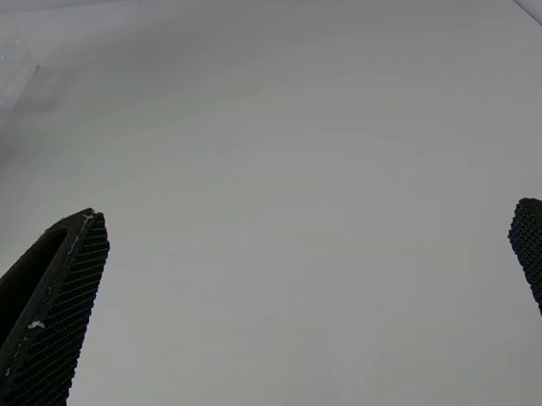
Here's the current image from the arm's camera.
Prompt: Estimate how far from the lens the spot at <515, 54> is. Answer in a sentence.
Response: The spot at <515, 54> sits about 21.5 in away.

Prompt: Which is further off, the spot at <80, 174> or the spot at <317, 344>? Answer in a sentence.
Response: I'd go with the spot at <80, 174>.

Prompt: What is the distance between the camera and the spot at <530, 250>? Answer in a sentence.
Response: I'd say 4.6 in.

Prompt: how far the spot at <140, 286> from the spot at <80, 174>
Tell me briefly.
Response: 5.4 in

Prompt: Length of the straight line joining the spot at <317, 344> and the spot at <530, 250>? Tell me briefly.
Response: Estimated: 7.5 in.

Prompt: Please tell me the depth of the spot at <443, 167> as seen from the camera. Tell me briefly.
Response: Maybe 16.1 in.

